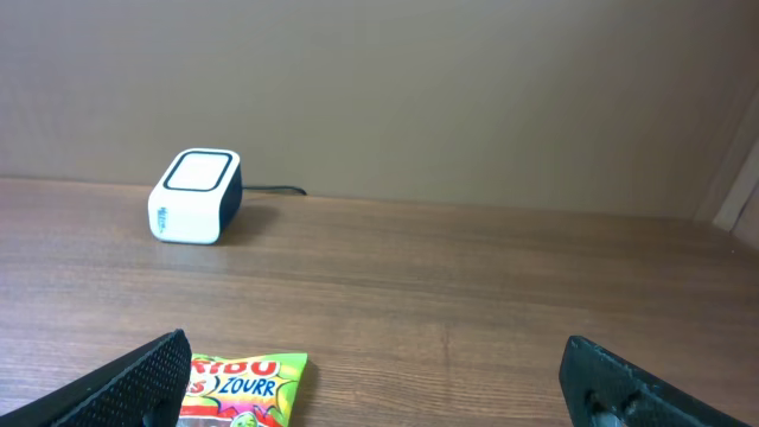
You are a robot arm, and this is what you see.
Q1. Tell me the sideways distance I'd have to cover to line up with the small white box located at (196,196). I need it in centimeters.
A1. 22.3 to the left

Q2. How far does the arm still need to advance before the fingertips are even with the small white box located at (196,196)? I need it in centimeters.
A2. 36.3

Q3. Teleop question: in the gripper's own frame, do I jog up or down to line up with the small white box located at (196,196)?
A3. down

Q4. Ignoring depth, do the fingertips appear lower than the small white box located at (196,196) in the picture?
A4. yes

